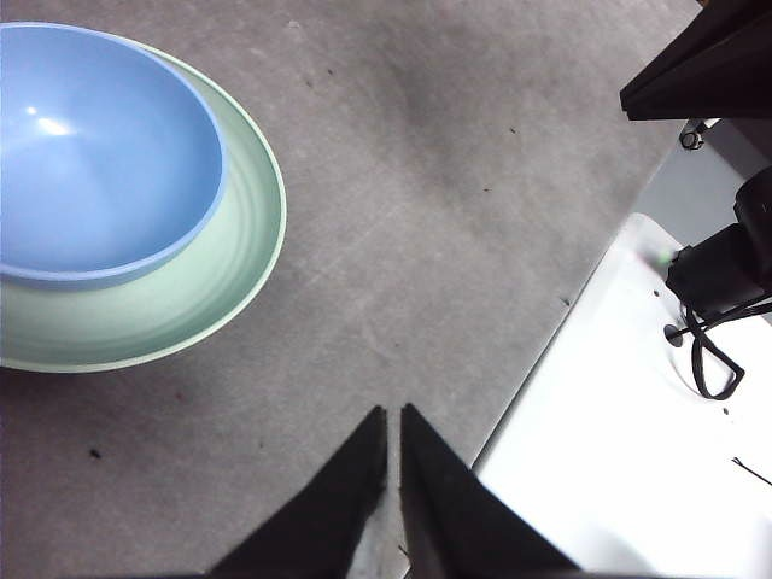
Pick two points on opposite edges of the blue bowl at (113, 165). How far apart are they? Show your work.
Real span ≈ 12.1 cm
Edges: (112, 36), (112, 284)
Span in pixels = 284 - 36 = 248 px
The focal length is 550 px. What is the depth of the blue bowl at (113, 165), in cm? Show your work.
Distance = focal length · real span / span in pixels = 550 · 12.1 / 248 = 26.8 cm
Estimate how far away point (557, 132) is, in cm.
50.7
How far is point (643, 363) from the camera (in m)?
0.422
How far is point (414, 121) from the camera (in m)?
0.429
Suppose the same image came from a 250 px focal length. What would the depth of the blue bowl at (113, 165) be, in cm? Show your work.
Distance = focal length · real span / span in pixels = 250 · 12.1 / 248 = 12.2 cm
